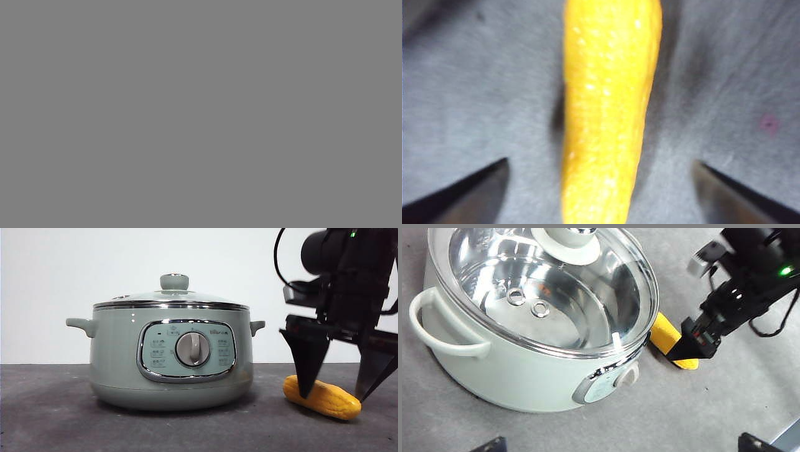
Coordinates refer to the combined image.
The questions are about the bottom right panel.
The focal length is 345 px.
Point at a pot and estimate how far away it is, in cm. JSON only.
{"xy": [519, 372], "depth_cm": 32.3}
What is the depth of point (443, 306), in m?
0.302
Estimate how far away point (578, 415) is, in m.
0.442
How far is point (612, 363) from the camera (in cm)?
34.7
